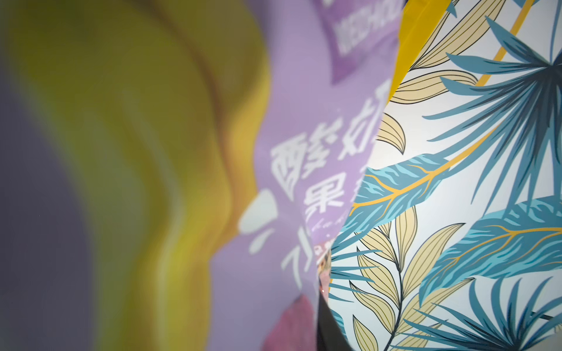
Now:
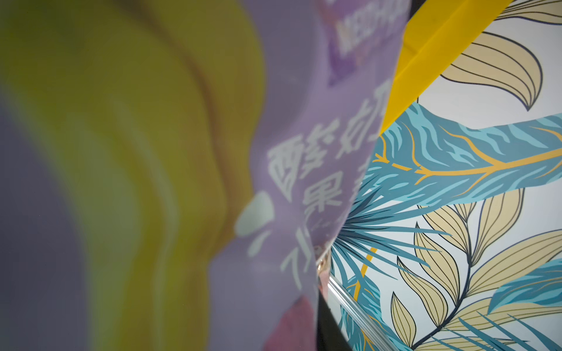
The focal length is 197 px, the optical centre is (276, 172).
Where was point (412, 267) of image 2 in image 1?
[362, 286]
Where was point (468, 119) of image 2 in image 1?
[372, 163]
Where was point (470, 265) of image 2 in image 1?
[399, 271]
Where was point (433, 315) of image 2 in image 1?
[386, 324]
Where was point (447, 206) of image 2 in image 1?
[374, 229]
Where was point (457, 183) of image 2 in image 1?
[376, 210]
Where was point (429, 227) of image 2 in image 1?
[366, 248]
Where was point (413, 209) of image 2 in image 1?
[352, 236]
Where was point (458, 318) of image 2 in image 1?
[403, 319]
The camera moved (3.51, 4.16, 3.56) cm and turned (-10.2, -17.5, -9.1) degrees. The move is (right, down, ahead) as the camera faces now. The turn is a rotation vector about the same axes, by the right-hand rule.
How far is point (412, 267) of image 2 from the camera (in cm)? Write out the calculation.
In image 1: (362, 286)
Lens distortion: small, but non-square pixels can throw off triangulation
Estimated depth ≈ 54.4 cm
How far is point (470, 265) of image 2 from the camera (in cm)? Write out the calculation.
In image 1: (399, 271)
Lens distortion: small, but non-square pixels can throw off triangulation
Estimated depth ≈ 47.0 cm
